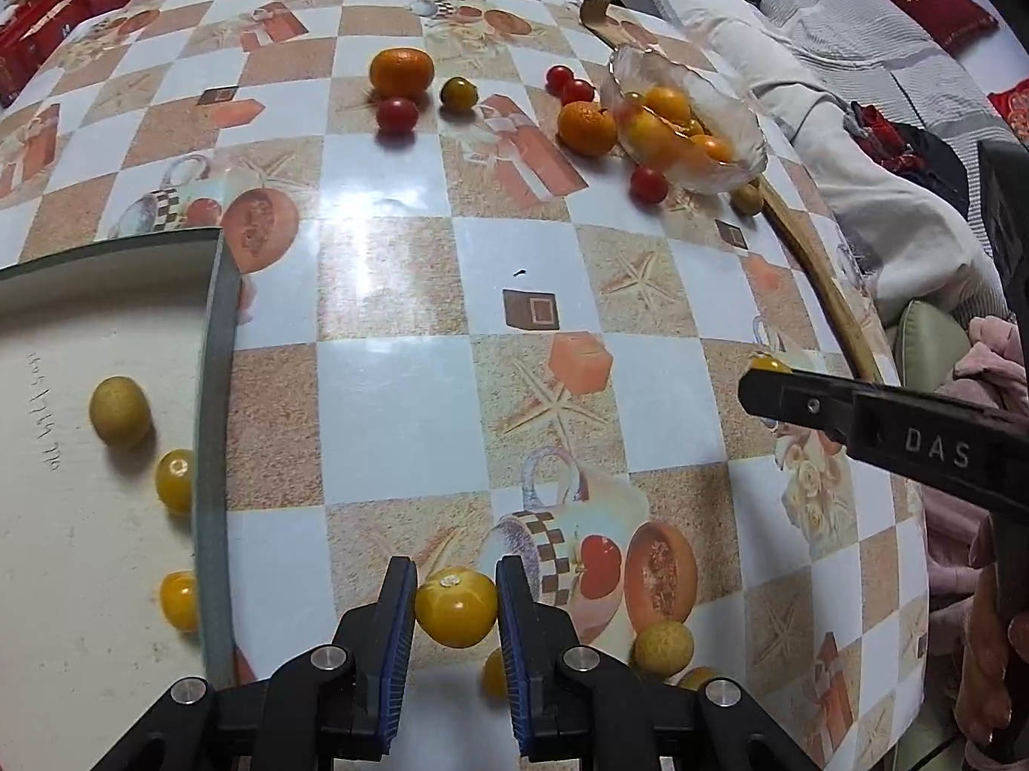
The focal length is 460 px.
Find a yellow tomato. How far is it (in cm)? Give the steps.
Pixel: (456, 607)
Edges: (456, 567), (456, 649)
Span in pixels = 649 - 567 = 82 px
True span ~ 2.1 cm
Distance from the camera = focal length * true span / span in pixels = 460 * 2.1 / 82 = 11.8 cm
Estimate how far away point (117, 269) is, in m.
0.150
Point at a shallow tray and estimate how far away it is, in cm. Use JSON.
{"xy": [214, 418], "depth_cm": 14.9}
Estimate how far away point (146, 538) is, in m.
0.147
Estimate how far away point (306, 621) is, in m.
0.158
